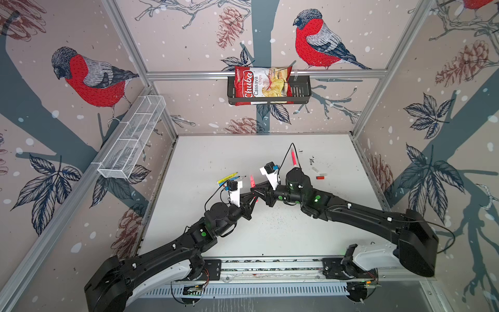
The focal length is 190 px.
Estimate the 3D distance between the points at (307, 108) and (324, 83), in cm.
17.1
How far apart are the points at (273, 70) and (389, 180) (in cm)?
79.2
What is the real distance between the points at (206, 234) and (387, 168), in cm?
92.2
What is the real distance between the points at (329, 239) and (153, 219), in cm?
81.8
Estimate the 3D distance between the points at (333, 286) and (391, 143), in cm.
69.3
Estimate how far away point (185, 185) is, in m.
0.989
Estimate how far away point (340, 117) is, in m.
1.186
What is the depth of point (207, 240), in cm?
58.2
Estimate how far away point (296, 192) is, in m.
0.595
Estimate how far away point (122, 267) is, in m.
0.449
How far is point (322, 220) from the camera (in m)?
0.584
